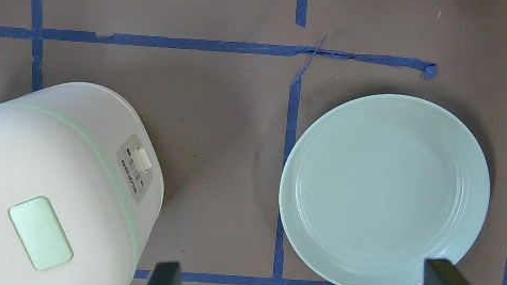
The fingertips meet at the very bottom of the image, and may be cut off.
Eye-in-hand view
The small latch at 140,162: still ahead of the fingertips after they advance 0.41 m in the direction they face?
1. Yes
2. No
2. No
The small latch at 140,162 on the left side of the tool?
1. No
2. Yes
2. Yes
